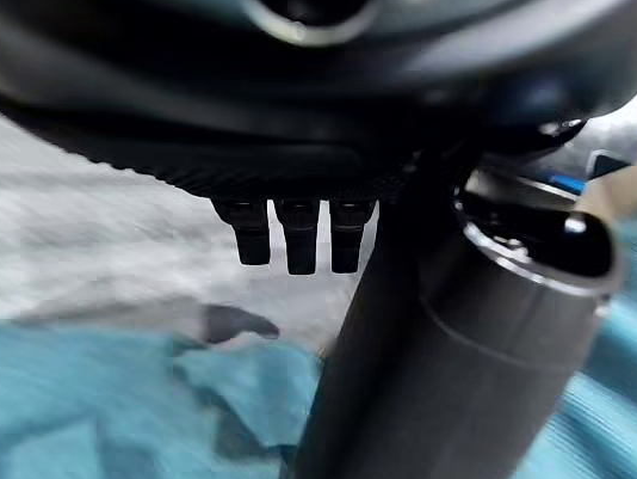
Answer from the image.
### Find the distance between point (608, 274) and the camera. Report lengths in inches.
Looks like 2.3 in.

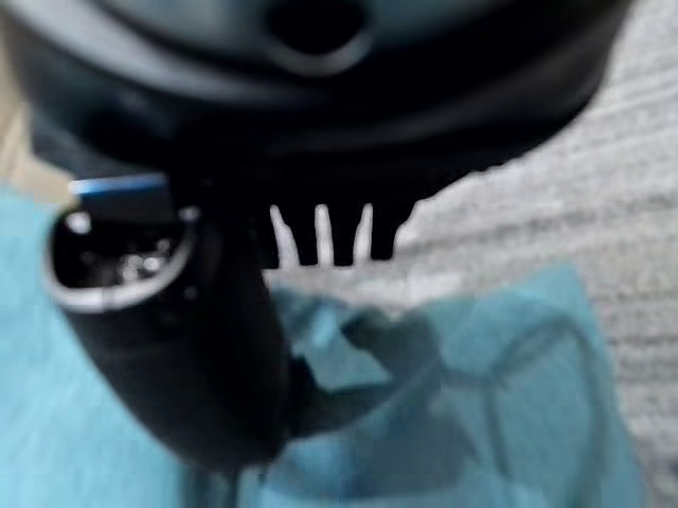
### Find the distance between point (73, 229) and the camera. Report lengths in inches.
Looks like 2.6 in.

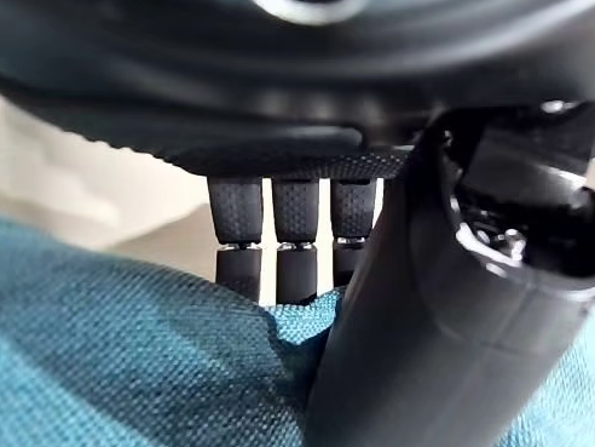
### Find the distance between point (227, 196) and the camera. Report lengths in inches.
Looks like 5.1 in.

